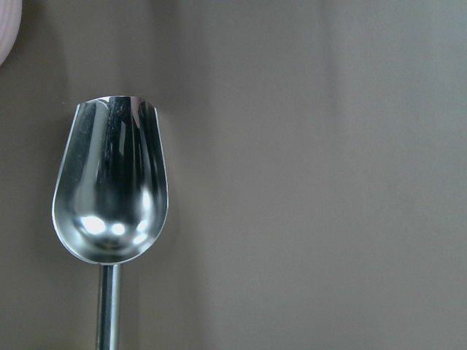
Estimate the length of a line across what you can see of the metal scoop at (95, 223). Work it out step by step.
Actual span ≈ 9.1 cm
Edge pixels: (54, 223), (163, 223)
Apparent span = 163 - 54 = 109 px
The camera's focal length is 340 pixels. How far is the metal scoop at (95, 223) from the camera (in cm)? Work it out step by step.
Distance from the camera = focal length × actual span / apparent span = 340 × 9.1 / 109 = 28.4 cm
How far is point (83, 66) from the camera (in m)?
0.314
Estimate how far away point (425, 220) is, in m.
0.316
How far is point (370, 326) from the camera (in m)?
0.327
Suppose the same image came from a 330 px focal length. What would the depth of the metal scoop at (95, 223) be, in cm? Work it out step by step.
Distance from the camera = focal length × actual span / apparent span = 330 × 9.1 / 109 = 27.6 cm
